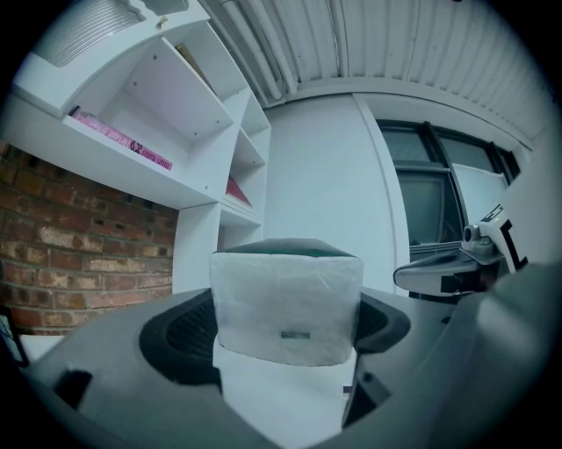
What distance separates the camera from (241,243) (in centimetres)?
63.2

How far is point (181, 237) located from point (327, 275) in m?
0.511

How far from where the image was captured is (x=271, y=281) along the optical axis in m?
0.077

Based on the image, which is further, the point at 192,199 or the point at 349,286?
the point at 192,199

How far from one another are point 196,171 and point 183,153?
142mm

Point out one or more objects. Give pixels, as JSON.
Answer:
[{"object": "ribbed ceiling", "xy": [396, 44]}, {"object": "brick wall", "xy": [79, 245]}]

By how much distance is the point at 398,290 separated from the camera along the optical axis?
60.8 cm

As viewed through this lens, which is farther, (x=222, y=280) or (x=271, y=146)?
(x=271, y=146)

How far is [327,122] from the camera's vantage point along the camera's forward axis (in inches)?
39.83

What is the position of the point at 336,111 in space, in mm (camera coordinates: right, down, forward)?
(541, -1097, 1004)

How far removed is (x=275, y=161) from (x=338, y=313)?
1.191 metres

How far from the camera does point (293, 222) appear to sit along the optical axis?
930 mm

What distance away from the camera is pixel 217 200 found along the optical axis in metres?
0.359

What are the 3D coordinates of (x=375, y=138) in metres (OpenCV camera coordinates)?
(0.764, -0.699, 0.828)

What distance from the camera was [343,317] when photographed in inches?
2.80

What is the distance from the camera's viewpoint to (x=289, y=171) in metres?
1.024

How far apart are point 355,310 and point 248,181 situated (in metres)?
0.727

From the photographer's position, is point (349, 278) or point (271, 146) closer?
point (349, 278)
